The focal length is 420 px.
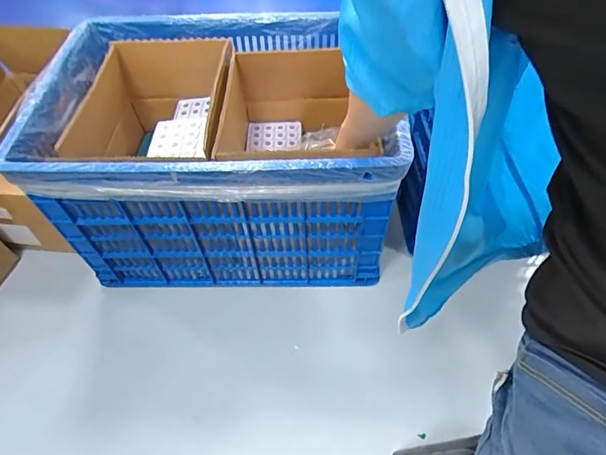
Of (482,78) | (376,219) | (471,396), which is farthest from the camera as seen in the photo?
(471,396)

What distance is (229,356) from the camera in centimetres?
101.4

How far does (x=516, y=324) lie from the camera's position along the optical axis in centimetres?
102.0

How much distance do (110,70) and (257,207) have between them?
468mm

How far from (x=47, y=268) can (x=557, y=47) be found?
48.73 inches

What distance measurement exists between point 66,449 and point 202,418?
264 millimetres

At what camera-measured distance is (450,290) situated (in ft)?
2.017

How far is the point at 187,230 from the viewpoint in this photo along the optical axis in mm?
842

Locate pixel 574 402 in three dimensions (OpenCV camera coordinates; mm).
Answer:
(154, 99, 237)

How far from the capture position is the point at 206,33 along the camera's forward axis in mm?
972

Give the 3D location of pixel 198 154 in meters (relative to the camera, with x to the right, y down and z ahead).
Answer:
(-0.200, -0.141, 0.809)

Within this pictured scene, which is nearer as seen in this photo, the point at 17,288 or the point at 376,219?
the point at 376,219

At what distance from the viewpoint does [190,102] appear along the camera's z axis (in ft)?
3.370

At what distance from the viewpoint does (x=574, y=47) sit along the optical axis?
20.6cm

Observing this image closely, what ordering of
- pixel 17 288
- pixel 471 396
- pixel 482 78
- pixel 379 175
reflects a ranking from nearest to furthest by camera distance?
pixel 482 78 → pixel 379 175 → pixel 471 396 → pixel 17 288

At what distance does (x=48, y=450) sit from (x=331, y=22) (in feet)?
3.403

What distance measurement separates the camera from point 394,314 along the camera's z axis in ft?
3.484

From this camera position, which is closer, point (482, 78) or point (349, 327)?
point (482, 78)

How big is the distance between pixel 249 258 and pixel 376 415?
465 mm

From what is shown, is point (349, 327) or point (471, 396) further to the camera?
point (349, 327)

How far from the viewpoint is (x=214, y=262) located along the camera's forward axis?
3.112 ft

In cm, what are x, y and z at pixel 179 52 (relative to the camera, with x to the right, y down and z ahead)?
(-29.5, -41.9, 101.2)

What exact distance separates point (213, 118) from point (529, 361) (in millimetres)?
642
